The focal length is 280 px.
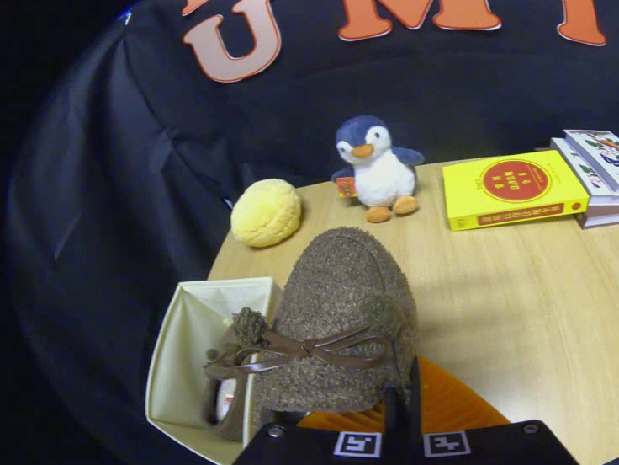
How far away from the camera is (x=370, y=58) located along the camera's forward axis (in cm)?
50.6

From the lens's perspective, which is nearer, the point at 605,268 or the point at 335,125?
the point at 605,268

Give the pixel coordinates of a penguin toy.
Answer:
(373, 169)

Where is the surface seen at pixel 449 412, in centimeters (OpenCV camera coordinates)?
(4.4, 7.6, 7.1)

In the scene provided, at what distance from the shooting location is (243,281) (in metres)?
0.317

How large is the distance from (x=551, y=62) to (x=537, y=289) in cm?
59.0

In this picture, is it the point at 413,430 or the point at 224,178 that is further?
the point at 224,178

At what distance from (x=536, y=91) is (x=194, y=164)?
40.85 inches

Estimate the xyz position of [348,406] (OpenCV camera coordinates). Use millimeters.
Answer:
(9, 78, 89)

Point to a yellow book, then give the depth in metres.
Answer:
(510,189), 0.390 metres

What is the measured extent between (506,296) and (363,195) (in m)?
0.339

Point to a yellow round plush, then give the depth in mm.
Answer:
(267, 211), 564 mm

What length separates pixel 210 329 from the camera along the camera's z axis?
43.1 cm

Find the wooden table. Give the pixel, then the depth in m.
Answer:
(574,312), 0.237 m

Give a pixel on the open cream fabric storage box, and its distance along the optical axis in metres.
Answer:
[182,355], 0.368 metres

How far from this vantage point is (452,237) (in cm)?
43.6

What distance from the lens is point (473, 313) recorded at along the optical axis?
1.060 feet

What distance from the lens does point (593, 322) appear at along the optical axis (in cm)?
20.9

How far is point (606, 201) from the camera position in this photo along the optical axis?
26.5 cm

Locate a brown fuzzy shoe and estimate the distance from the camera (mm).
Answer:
(342, 312), 130 mm

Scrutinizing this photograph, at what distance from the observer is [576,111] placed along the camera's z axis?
37.7 cm

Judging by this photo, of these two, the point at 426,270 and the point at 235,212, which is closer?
the point at 426,270
